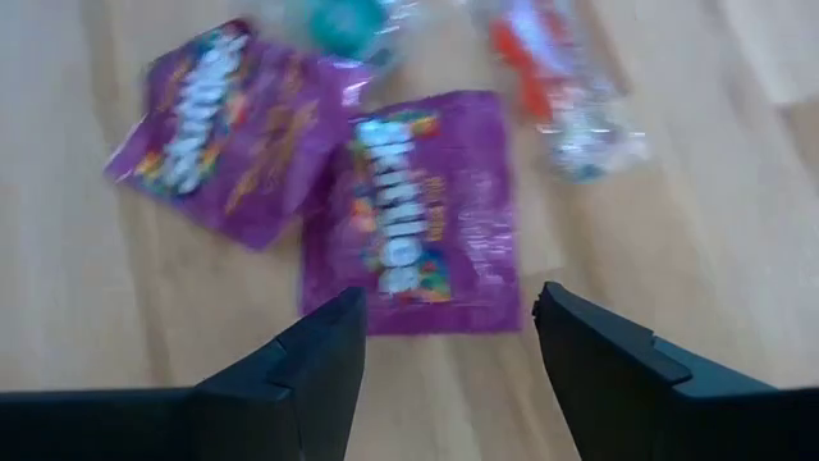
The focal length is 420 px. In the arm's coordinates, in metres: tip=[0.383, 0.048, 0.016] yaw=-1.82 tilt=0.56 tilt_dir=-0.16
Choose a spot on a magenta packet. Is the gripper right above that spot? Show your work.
Magenta packet: at (407, 237)
Where the gripper would land: (452, 305)
Gap right in the image ≈ -0.014 m
Gap up in the image ≈ 0.021 m
Image right, in the arm's axes = (cos(yaw), sin(yaw)) = (cos(-1.82), sin(-1.82)) = (-0.247, -0.969)
Image up, in the arm's axes = (-sin(yaw), cos(yaw)) = (0.969, -0.247)
Move = gap right * image right + gap up * image up = -0.014 * (-0.247, -0.969) + 0.021 * (0.969, -0.247) = (0.024, 0.008) m
New position = tip + move = (0.383, 0.048) + (0.024, 0.008) = (0.407, 0.056) m
Distance to move = sqrt(0.024^2 + 0.008^2) = 0.025 m
Lined up (within 0.02 m)? 0.025 >= 0.02, so no
